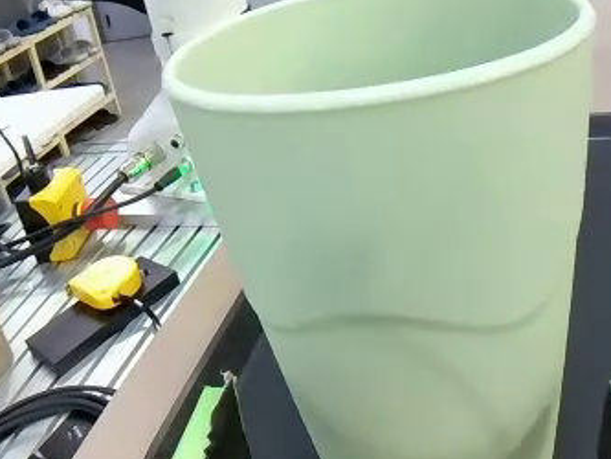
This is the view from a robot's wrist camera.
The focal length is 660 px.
* **the surface at (263, 61) observed depth:** 15.5 centimetres
* **camera depth of the surface at (243, 188):** 11.3 centimetres
* **more remote of the surface at (342, 261) and the surface at (243, 355):** The surface at (243, 355)
* **distance from camera to the surface at (349, 30):** 16.0 centimetres
* **measured depth of the surface at (459, 391):** 13.1 centimetres
* **depth reading for the surface at (290, 322):** 13.1 centimetres
* **dist the surface at (263, 61) to the surface at (342, 261):** 6.4 centimetres
